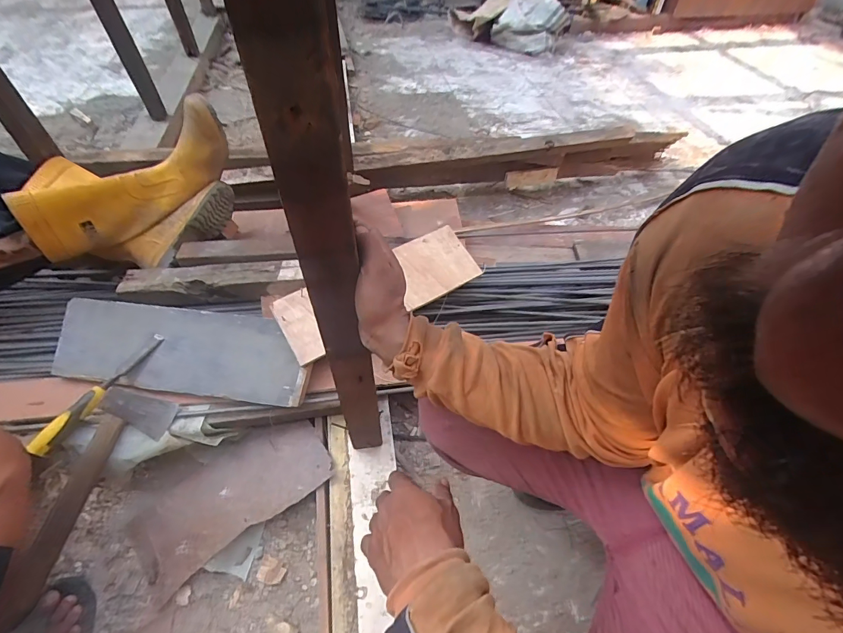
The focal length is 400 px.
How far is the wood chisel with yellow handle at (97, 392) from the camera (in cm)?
67.1
